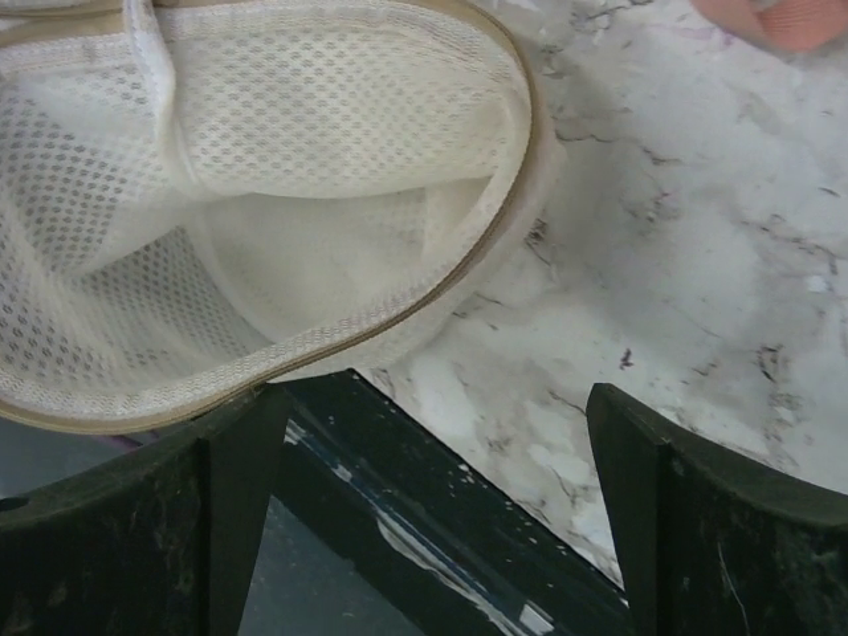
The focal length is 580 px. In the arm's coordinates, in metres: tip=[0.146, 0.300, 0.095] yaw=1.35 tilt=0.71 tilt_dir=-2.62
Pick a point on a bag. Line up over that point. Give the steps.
Bag: pixel (223, 184)
Where the gripper would land: (549, 300)
Offset right in the picture ~ -0.094 m
Offset up in the picture ~ 0.044 m
Picture right, in the arm's axes = (cos(yaw), sin(yaw)) = (cos(1.35), sin(1.35)) = (0.219, 0.976)
Picture up, in the arm's axes = (-sin(yaw), cos(yaw)) = (-0.976, 0.219)
Move = offset right * picture right + offset up * picture up = -0.094 * (0.219, 0.976) + 0.044 * (-0.976, 0.219) = (-0.064, -0.082) m
Target = tip + move = (0.146, 0.300) + (-0.064, -0.082) = (0.082, 0.218) m
Length of the move = sqrt((-0.064)**2 + (-0.082)**2) = 0.104 m
Lined up before moving (within 0.02 m)? 0.104 >= 0.02, so no
